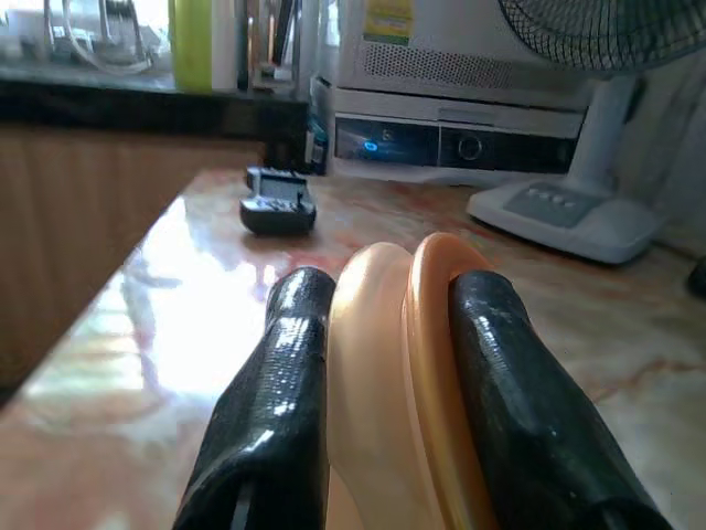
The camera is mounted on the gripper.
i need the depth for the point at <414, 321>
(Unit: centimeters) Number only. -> 8.0
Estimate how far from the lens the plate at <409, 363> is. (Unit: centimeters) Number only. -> 7.7
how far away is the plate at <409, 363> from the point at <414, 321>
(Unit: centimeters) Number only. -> 0.7
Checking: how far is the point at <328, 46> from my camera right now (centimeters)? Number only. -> 80.8
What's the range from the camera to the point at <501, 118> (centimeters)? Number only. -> 80.1
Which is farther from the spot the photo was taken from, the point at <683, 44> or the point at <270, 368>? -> point at <683, 44>
